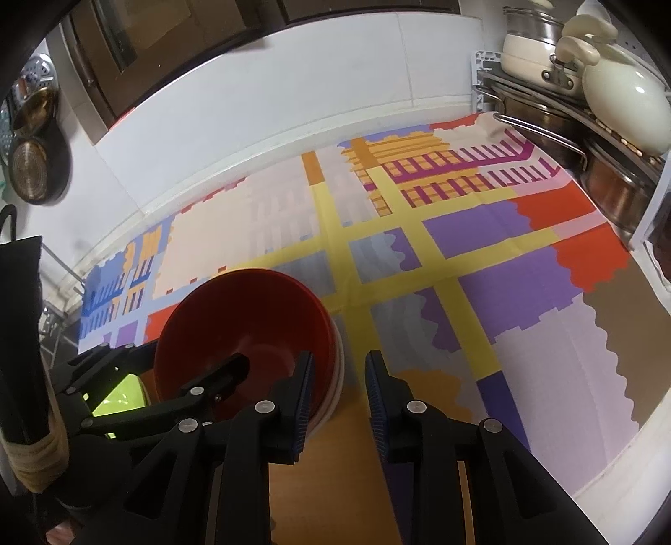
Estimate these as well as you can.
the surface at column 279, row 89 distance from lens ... 0.31 metres
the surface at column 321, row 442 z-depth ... 0.17 metres
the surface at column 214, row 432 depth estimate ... 0.07 metres
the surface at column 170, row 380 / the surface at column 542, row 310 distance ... 0.31 metres
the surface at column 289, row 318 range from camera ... 0.18 metres
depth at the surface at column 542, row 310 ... 0.18 metres
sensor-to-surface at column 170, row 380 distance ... 0.14 metres
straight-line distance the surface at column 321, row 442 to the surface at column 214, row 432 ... 0.13 metres
